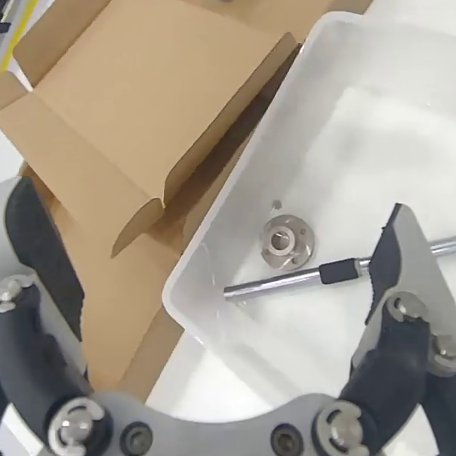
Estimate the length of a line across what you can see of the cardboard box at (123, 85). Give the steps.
Actual span ≈ 25.5 cm
Edges: (46, 184), (188, 4)
Span in the image = √((188 − 46)² + (184 − 4)²) = 229 px
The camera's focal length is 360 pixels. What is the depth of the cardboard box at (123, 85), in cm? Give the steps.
Depth = focal length × actual span ÷ span in the image = 360 × 25.5 ÷ 229 = 40.1 cm
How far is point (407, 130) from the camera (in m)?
0.340
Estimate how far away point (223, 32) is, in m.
0.371
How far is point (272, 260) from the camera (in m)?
0.367
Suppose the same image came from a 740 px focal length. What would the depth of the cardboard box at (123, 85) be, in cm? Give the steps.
Depth = focal length × actual span ÷ span in the image = 740 × 25.5 ÷ 229 = 82.4 cm
